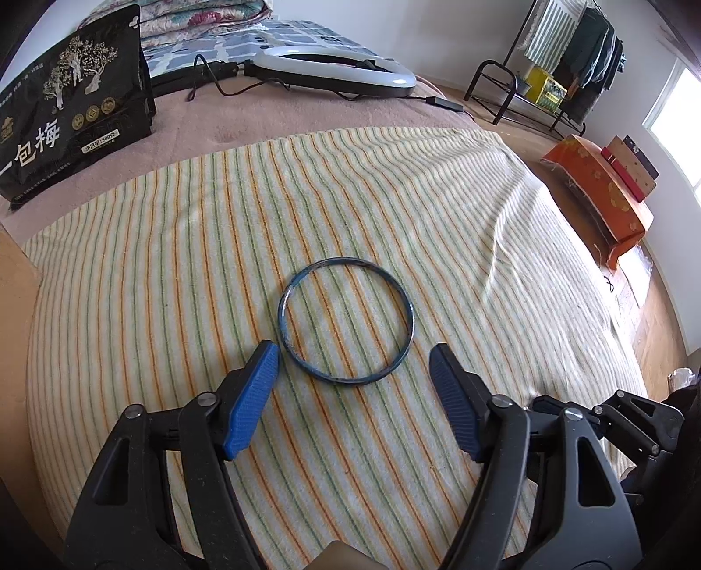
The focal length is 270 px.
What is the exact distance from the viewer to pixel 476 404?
0.071 meters

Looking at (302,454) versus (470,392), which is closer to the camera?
(470,392)

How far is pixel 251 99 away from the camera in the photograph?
24.8cm

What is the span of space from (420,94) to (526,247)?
0.996ft

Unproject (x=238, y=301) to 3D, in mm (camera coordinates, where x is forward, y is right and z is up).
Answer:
(128, -57, -12)

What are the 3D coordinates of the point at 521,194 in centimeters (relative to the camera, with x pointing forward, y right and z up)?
(24.4, 18.6, 8.9)

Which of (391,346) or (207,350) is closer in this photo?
(207,350)

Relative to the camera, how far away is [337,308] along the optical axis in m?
0.136

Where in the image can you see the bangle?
[346, 320]

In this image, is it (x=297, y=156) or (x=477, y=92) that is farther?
(x=477, y=92)

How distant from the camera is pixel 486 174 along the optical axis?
9.71 inches

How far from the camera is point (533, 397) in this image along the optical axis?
134mm

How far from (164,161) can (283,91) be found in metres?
0.177

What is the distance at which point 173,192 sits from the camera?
0.153 meters

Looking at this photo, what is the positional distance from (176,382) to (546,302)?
9.97 inches

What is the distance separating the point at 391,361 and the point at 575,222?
139.7cm

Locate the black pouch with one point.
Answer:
(69, 118)

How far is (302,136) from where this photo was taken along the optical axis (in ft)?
0.683

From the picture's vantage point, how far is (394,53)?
1.243 meters
